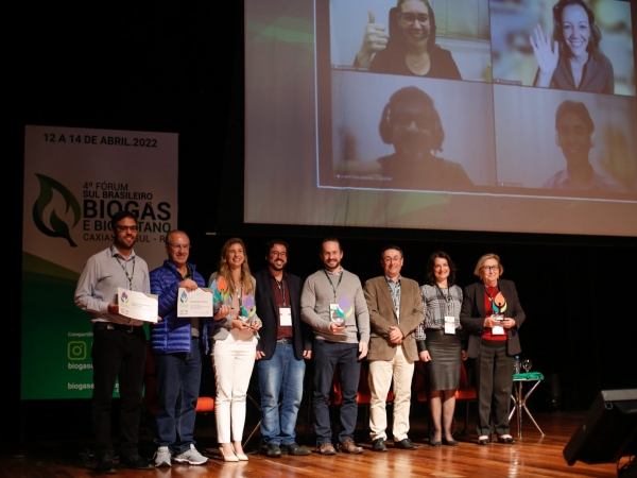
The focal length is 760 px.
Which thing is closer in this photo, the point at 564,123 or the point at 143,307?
the point at 143,307

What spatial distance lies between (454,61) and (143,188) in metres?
2.59

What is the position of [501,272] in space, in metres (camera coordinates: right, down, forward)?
(1.34, 0.24, 5.53)

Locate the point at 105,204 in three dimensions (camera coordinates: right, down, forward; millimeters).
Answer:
(-1635, -265, 5833)

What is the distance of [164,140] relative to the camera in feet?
19.6

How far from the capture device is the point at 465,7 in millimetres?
5837

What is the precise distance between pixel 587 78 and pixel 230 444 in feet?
13.0

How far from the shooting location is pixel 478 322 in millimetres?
5333

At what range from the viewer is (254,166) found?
5.33 metres

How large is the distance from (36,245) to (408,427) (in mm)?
3016

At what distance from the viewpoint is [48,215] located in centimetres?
568

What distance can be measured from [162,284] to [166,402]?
2.23 ft

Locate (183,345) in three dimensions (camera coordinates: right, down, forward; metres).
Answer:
(-0.79, 0.62, 4.42)

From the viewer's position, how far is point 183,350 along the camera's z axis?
4418 millimetres

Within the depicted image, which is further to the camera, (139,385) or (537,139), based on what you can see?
(537,139)

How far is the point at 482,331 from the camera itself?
5.39 meters

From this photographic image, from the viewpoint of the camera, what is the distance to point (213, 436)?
595 cm

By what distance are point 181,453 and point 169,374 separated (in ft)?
1.57

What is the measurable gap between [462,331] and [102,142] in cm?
307

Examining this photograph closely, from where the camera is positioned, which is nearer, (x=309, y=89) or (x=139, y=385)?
(x=139, y=385)

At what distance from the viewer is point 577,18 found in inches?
240
